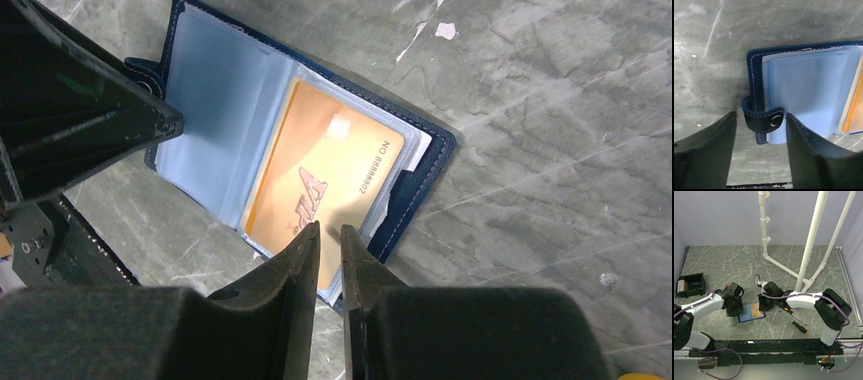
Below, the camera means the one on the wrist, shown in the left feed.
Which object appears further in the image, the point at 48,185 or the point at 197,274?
the point at 197,274

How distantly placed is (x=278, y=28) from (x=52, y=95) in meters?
0.09

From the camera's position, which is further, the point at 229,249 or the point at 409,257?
the point at 229,249

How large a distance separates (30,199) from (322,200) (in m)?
0.11

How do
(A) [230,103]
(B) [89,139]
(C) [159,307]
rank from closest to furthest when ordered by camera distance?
(C) [159,307]
(B) [89,139]
(A) [230,103]

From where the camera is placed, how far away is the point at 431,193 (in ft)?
0.48

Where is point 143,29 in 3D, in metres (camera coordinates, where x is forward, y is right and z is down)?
(0.193, -0.113, -0.091)

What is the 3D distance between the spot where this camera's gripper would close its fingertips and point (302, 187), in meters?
0.03

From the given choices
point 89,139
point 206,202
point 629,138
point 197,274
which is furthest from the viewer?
point 197,274

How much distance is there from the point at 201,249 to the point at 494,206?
0.17 meters

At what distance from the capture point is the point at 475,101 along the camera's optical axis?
0.13m

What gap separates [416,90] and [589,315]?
111mm

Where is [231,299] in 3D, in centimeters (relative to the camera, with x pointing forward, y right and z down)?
(7.0, -2.3, 2.3)

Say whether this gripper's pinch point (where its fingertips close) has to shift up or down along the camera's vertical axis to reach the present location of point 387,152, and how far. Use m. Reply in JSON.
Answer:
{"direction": "up", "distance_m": 0.033}

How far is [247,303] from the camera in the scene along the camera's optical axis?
66 millimetres

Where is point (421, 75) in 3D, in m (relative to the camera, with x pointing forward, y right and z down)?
(0.137, 0.032, -0.045)

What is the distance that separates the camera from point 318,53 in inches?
6.04

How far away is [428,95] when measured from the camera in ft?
0.45

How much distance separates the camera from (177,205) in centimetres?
21.7

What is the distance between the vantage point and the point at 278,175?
0.17 m

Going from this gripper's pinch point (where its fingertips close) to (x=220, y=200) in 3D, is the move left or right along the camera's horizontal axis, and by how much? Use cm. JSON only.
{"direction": "left", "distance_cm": 6.0}

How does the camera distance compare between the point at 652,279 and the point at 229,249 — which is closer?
the point at 652,279

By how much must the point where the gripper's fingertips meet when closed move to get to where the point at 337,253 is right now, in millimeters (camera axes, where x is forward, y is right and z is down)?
(12, 4, 12)

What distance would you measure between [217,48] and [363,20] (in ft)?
0.24

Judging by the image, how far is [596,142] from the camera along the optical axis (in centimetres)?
11.8

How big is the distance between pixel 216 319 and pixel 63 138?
0.451ft

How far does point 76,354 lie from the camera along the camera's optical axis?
0.03 meters
